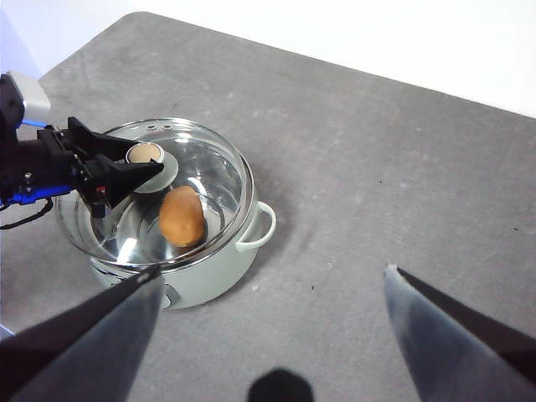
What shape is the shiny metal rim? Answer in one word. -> Round
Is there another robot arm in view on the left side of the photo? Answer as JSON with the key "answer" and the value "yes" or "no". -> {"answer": "yes"}
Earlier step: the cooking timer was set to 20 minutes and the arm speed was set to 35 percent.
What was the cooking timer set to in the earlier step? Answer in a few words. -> 20 minutes
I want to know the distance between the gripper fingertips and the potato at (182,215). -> 40.6 centimetres
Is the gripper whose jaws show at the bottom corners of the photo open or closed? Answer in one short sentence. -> The gripper is open.
